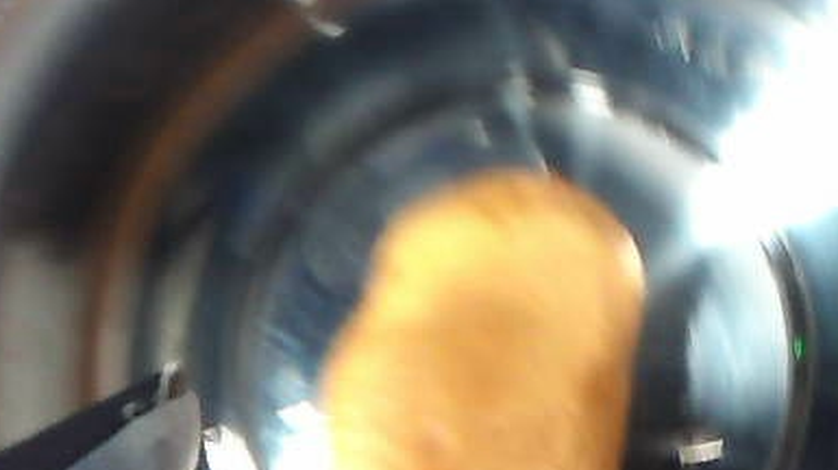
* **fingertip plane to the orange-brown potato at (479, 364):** 2.1 cm
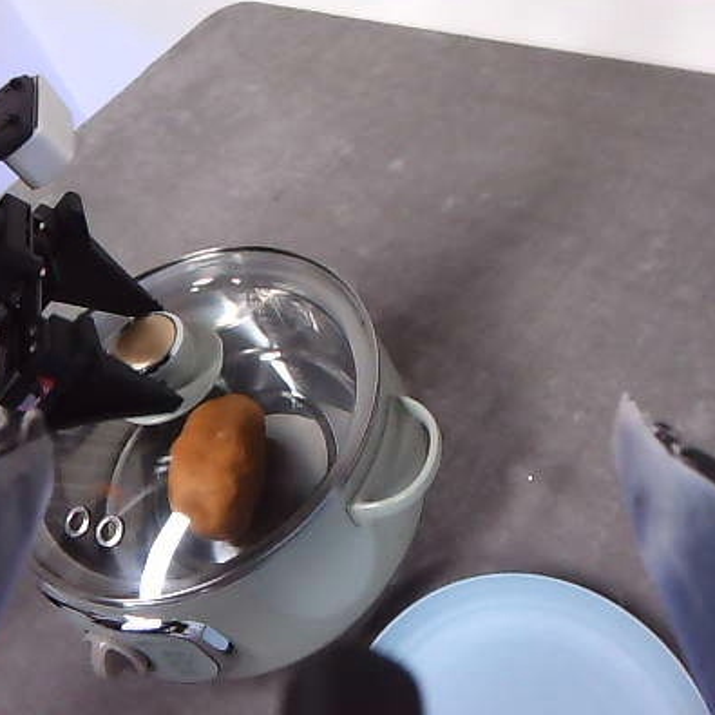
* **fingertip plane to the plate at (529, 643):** 24.3 cm
